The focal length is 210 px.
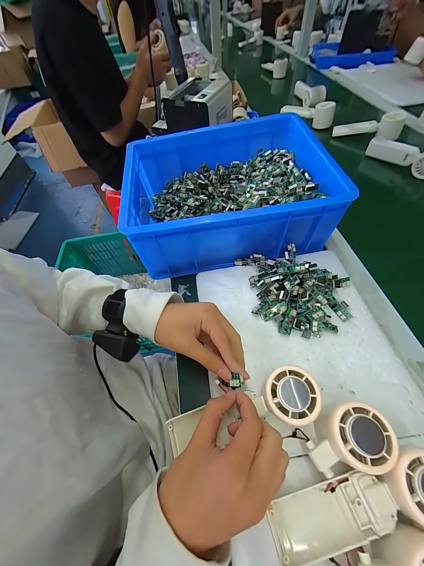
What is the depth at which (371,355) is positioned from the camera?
282mm

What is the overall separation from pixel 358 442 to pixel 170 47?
0.806 meters

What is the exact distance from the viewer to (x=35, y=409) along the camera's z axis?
17.6cm

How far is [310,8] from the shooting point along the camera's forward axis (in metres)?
0.920

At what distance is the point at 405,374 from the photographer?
26.7 centimetres

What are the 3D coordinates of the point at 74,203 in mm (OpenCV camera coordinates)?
(-1131, -654, 1756)

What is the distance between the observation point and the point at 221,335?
0.254 metres

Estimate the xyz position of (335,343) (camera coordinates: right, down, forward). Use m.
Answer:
(0.171, 0.083, 0.294)

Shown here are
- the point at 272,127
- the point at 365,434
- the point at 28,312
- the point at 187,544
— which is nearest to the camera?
the point at 187,544

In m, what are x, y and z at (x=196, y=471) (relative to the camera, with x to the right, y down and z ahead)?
(-0.013, 0.159, 0.181)

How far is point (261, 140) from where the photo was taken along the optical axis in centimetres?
43.5

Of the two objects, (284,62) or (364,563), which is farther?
(284,62)

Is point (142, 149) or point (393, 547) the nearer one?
point (393, 547)

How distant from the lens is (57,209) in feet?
5.766

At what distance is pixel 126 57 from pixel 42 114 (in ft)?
2.229

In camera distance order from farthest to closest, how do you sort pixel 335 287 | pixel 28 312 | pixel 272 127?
1. pixel 272 127
2. pixel 335 287
3. pixel 28 312

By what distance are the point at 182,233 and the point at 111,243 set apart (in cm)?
81.1

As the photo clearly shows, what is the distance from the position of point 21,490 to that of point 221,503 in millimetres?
138

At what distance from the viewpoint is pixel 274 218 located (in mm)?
308

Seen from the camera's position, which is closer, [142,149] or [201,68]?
[142,149]

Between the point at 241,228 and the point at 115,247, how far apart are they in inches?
34.17

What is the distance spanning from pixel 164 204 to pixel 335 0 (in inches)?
65.88

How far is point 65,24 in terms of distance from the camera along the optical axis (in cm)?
57.3
